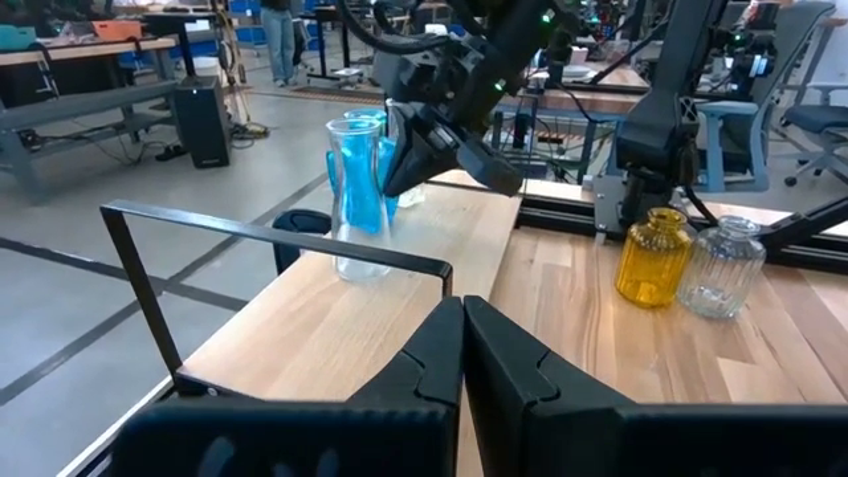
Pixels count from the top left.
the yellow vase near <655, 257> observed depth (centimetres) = 43.1
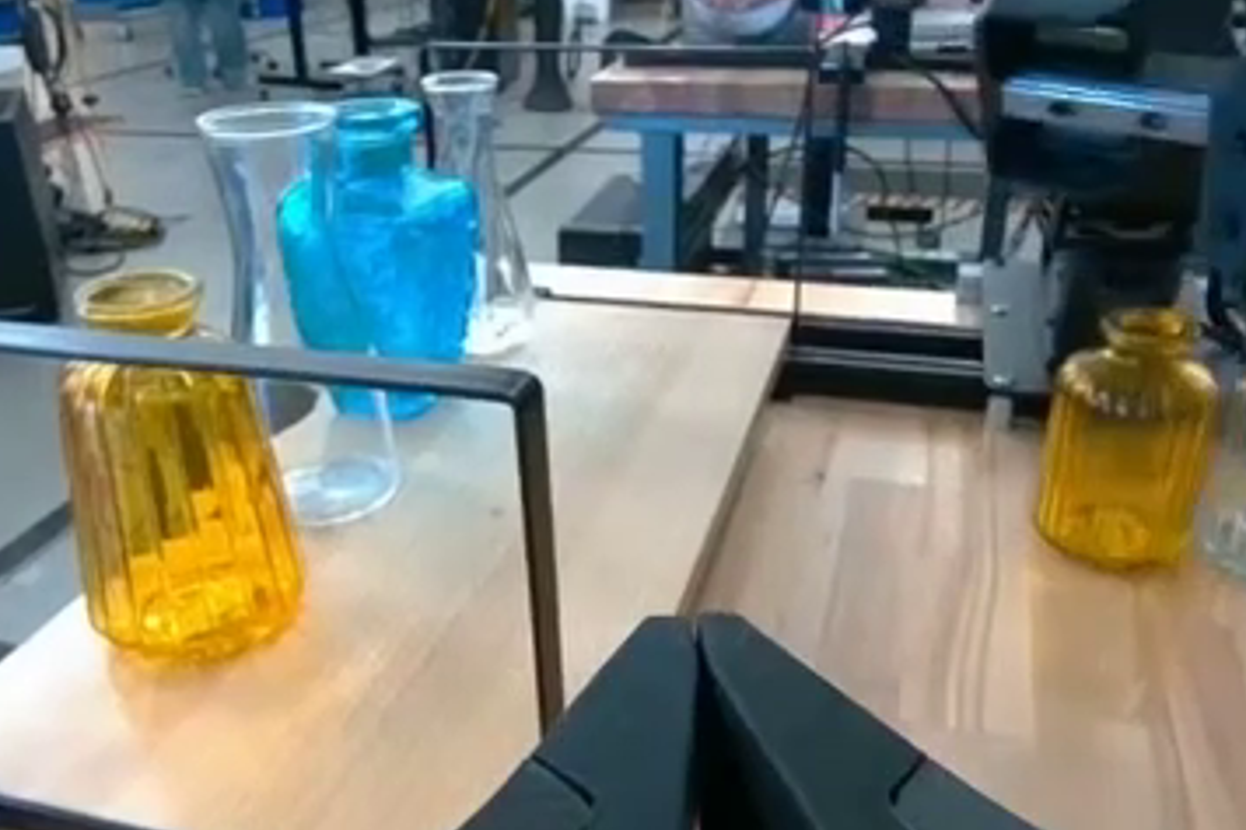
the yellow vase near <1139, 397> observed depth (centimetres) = 43.5
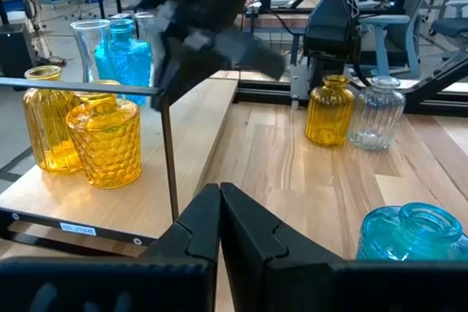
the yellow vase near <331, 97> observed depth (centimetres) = 43.5
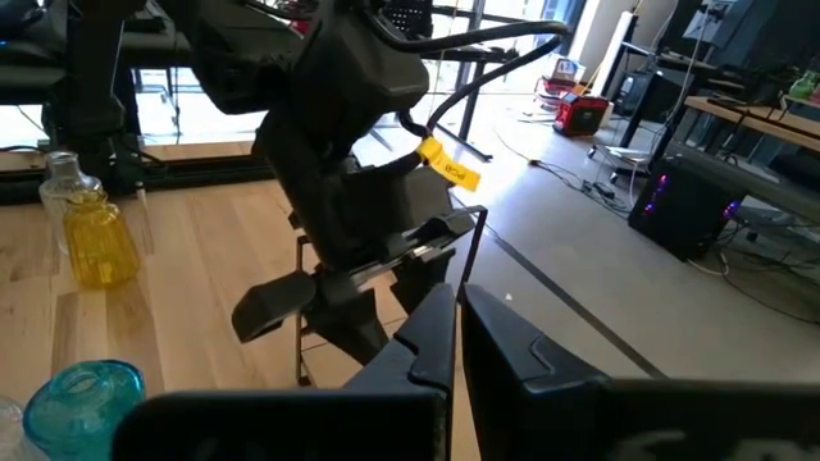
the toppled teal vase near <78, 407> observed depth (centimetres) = 28.5
